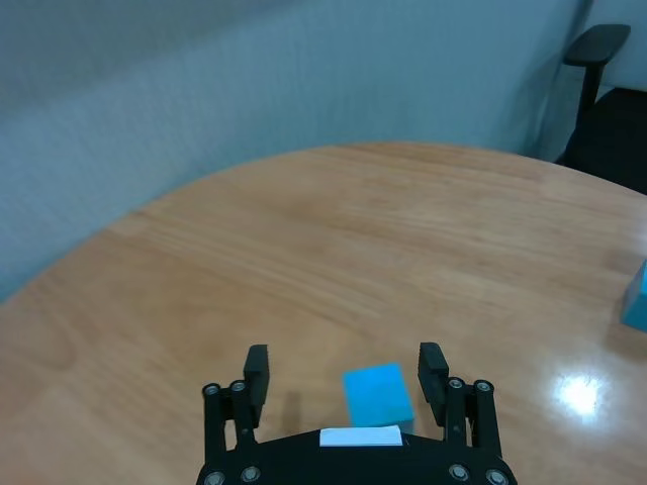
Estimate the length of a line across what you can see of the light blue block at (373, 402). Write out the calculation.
Real size ≈ 3.0 cm
Opposite edges: (349, 408), (408, 396)
Size in pixels = √((408 − 349)² + (408 − 396)²) = 60 px
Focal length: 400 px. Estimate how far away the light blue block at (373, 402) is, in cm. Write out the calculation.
Depth = focal length × real size / size in pixels = 400 × 3.0 / 60 = 20.0 cm
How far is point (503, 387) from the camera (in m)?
0.218
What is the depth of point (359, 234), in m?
0.321
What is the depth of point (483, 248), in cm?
29.2
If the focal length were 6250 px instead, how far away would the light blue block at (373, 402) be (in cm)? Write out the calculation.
Depth = focal length × real size / size in pixels = 6250 × 3.0 / 60 = 312.5 cm
